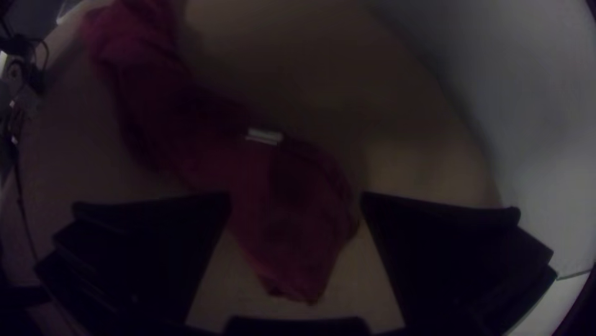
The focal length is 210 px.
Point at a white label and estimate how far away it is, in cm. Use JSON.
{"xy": [265, 135], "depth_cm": 21.8}
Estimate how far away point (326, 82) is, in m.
0.27
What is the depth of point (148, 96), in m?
0.20
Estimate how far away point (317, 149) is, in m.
0.23
